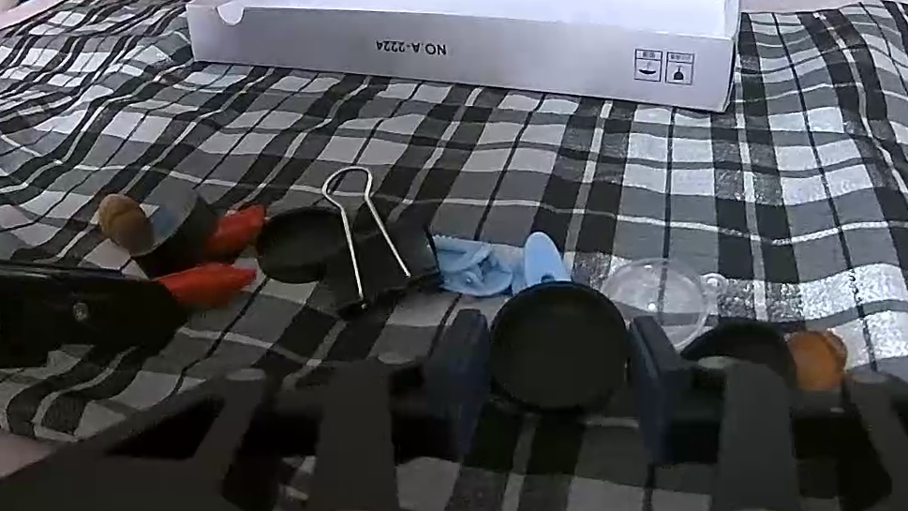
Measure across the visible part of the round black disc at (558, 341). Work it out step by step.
Physical size ≈ 2.8 cm
Opposite edges: (558, 281), (558, 411)
Size in the image = 411 − 281 = 130 px
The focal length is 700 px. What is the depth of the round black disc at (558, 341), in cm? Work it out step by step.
Depth = focal length × physical size / size in the image = 700 × 2.8 / 130 = 15.1 cm
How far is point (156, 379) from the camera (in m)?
0.16
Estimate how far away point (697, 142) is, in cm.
28.4
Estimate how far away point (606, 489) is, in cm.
14.3
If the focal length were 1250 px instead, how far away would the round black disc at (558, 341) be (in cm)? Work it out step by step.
Depth = focal length × physical size / size in the image = 1250 × 2.8 / 130 = 26.9 cm
